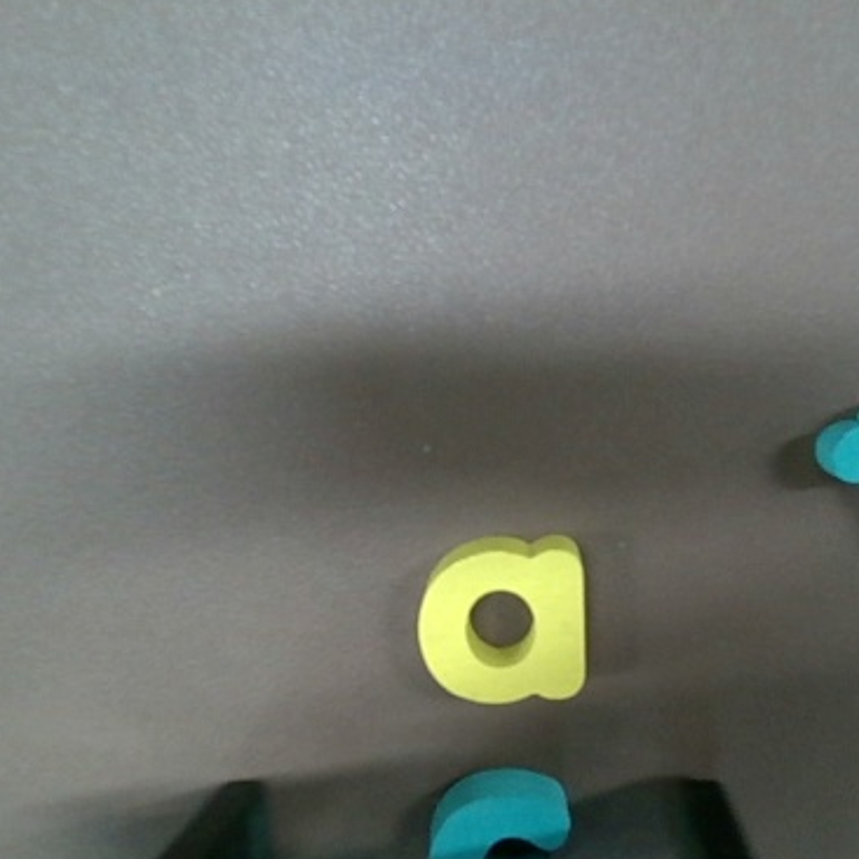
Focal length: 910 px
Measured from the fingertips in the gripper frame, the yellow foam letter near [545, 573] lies 13 millimeters to the right, 49 millimeters up and 21 millimeters back.
